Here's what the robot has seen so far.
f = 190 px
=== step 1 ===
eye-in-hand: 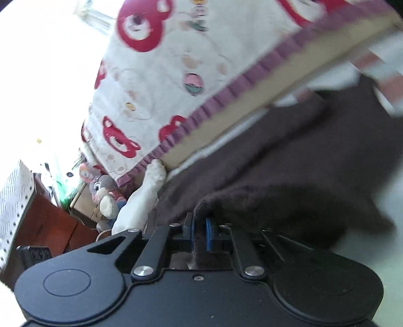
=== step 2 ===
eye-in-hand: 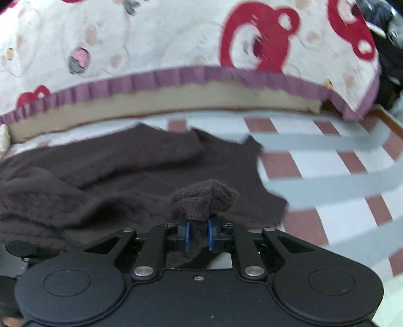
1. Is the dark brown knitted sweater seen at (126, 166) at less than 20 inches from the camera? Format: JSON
{"answer": true}
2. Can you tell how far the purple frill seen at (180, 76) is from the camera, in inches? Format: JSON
{"answer_in": 15.7}
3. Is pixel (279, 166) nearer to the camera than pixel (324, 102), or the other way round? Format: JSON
{"answer": "pixel (279, 166)"}
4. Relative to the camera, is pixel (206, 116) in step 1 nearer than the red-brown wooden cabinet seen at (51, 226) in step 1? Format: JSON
{"answer": true}
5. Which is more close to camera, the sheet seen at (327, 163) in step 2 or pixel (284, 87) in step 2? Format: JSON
{"answer": "sheet seen at (327, 163) in step 2"}
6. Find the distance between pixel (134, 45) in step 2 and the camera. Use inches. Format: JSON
{"answer_in": 12.9}
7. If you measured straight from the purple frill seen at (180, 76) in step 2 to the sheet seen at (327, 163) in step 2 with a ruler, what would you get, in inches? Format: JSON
{"answer_in": 15.3}
